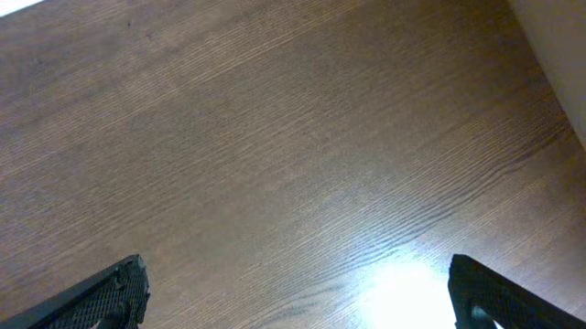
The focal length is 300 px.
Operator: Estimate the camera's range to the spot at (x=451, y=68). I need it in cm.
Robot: About 36.1 cm.
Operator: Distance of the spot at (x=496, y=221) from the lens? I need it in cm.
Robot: Somewhere near 35.9 cm.
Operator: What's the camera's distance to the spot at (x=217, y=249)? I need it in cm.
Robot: Around 31.2 cm.
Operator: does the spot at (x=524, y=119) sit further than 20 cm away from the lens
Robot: Yes
